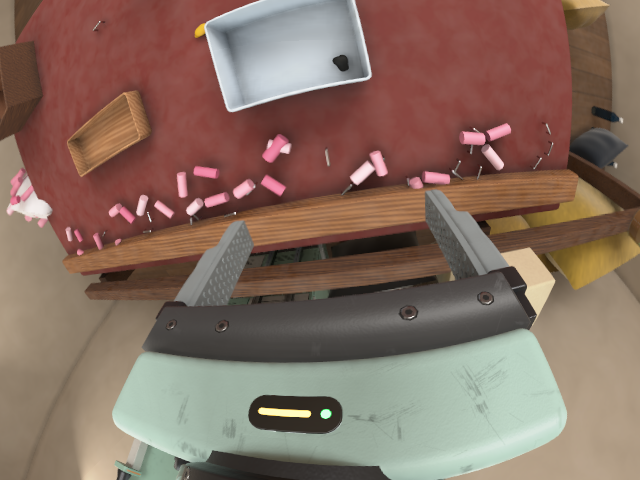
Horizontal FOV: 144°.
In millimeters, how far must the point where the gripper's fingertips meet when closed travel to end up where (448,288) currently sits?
99

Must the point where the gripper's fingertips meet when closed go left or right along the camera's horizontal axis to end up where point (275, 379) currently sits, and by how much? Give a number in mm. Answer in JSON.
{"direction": "left", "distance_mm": 18}

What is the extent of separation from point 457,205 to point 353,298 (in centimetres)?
45.4

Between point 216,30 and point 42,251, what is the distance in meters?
2.40

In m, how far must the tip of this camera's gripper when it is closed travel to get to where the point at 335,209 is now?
0.31

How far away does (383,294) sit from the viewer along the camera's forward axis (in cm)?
6.4

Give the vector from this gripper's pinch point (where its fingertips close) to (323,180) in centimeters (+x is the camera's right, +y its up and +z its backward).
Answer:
(-0.2, 10.1, -32.6)

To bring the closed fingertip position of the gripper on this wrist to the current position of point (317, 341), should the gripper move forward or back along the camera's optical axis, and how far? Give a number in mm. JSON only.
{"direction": "back", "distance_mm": 96}

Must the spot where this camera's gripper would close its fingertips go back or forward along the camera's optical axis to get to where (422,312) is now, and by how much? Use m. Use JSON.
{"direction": "back", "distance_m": 0.096}

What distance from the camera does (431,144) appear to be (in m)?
0.42

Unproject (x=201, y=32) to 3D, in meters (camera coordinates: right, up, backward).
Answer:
(-0.210, 0.367, -0.310)

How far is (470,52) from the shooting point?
1.008 ft

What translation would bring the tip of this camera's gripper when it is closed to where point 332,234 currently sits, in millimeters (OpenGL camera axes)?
(16, -2, -343)

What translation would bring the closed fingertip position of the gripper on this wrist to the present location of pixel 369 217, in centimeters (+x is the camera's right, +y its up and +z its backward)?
(8.4, 2.9, -31.3)

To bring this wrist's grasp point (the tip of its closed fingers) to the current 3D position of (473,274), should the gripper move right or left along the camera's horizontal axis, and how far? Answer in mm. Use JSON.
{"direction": "right", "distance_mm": 48}

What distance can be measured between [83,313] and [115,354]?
644 mm

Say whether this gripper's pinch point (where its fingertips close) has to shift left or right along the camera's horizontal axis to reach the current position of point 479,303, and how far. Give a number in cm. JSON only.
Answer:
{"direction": "right", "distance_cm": 3.1}

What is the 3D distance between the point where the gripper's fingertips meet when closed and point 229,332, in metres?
0.10

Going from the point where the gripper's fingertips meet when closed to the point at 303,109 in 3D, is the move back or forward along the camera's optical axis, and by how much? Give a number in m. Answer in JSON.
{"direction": "forward", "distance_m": 0.251}

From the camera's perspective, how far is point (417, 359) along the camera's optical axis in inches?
1.80
